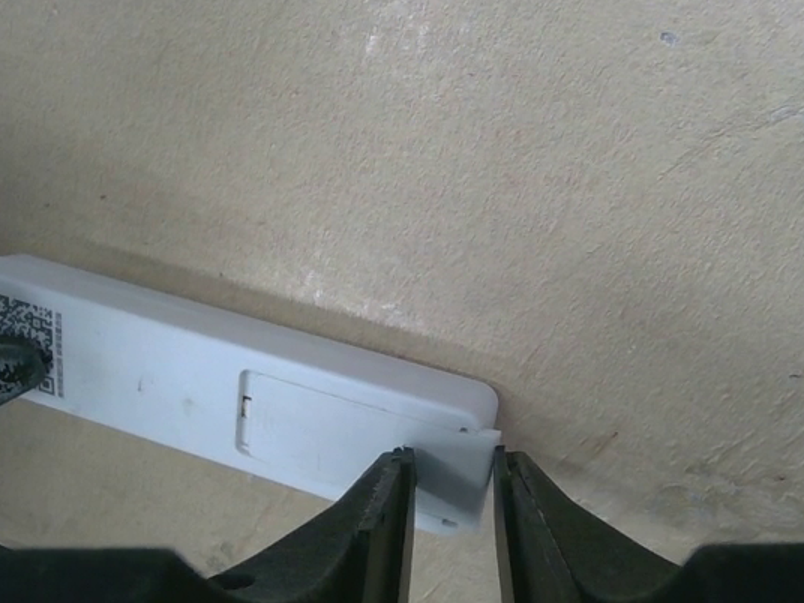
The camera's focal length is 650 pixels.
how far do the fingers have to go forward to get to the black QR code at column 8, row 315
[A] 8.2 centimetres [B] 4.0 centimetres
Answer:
B
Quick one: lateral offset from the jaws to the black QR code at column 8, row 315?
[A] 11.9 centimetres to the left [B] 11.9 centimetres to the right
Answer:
A
